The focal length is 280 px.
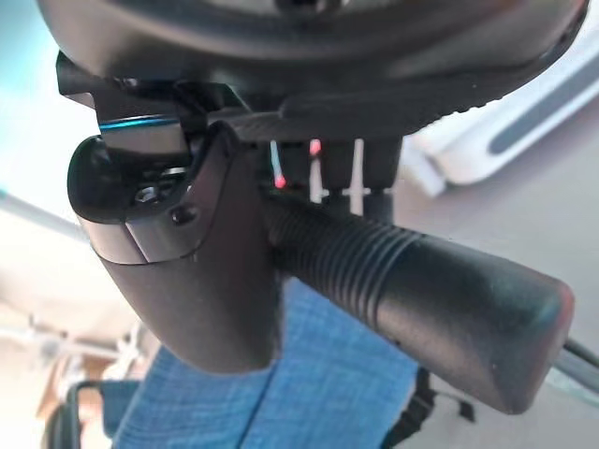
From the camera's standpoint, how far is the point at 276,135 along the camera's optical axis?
0.254ft

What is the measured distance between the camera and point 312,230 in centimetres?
9.0

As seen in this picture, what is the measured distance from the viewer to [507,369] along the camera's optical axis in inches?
2.38

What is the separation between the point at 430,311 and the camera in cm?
6.8

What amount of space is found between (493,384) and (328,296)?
0.04 metres

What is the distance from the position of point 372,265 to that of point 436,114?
4.0 centimetres

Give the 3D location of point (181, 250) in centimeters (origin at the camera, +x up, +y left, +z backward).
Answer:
(-0.3, 2.5, -5.9)

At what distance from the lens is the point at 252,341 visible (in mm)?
84

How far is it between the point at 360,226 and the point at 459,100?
0.127 ft

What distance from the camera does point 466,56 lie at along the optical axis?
0.05 m

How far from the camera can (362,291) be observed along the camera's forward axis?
75 mm

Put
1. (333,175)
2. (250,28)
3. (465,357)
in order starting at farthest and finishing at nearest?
1. (333,175)
2. (465,357)
3. (250,28)

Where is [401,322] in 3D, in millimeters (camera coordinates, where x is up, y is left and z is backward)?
(-22, -26, -71)

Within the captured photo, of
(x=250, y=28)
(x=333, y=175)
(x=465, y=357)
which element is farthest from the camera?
(x=333, y=175)

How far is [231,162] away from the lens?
2.58 inches

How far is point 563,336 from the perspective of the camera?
2.43 inches

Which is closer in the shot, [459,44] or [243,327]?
[459,44]

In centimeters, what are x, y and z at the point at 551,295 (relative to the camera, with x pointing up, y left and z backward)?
(-1.4, -5.6, -6.2)

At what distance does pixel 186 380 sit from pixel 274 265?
11.8 centimetres

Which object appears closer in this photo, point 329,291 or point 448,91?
point 448,91

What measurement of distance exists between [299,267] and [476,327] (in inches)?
1.97

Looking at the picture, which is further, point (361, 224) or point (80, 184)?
point (361, 224)
